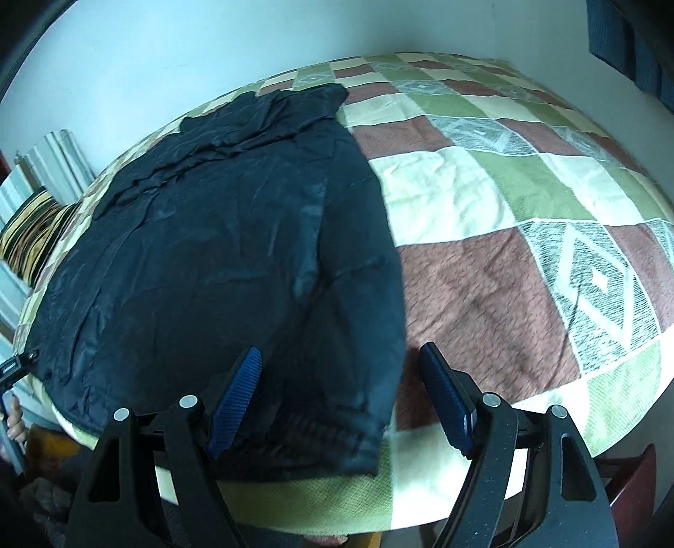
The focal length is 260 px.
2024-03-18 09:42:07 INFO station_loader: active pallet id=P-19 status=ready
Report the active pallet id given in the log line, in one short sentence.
The active pallet id is P-19.
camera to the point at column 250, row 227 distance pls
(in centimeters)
Measured from the camera, the point at column 250, row 227 is 18 centimetres away.
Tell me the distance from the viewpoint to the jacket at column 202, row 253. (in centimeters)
The depth of the jacket at column 202, row 253 is 18 centimetres.
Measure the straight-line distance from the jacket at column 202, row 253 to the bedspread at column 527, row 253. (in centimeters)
The Euclidean distance from the jacket at column 202, row 253 to the bedspread at column 527, row 253 measures 23 centimetres.
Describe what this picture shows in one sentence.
A dark garment is laid out on a bed with a patchwork-patterned cover, seen from above a pair of black gripper jaws with blue pads.
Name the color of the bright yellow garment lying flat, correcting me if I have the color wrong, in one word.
Black
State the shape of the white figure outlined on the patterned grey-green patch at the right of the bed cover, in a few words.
A diamond shape
